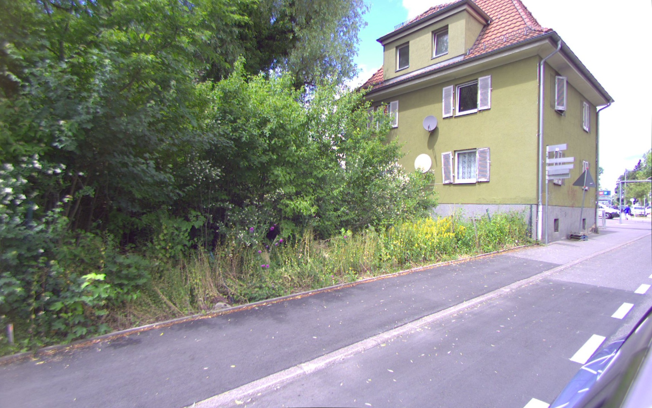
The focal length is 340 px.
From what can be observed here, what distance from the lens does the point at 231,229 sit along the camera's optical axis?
239 inches

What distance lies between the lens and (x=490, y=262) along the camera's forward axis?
812 cm

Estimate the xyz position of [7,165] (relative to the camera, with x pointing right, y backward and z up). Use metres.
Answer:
(-3.05, -3.27, 0.33)

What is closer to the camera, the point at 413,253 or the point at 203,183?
the point at 203,183

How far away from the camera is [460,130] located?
1406 centimetres

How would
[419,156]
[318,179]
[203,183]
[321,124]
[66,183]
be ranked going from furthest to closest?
1. [419,156]
2. [318,179]
3. [321,124]
4. [203,183]
5. [66,183]

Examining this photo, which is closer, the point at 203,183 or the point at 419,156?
the point at 203,183

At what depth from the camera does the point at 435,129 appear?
14973 mm

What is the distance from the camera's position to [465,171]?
14.2 metres

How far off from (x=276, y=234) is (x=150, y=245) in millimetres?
2640

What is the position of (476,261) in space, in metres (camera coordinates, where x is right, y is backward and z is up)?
(3.78, -8.21, -1.43)

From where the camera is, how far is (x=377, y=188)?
8574mm

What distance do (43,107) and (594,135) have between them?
21.4 metres

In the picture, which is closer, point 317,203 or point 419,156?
point 317,203

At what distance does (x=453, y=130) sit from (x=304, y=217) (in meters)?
10.0

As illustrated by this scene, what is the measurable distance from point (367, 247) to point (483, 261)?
326cm

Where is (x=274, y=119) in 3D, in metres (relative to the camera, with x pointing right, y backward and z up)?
(-0.85, -6.02, 1.39)

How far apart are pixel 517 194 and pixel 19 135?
1358 cm

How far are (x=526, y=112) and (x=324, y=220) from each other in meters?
9.53

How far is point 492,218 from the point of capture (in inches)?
422

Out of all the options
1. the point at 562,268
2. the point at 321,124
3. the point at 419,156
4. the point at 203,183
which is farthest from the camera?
the point at 419,156

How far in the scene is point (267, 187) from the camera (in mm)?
7639

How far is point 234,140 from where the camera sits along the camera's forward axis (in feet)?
19.3
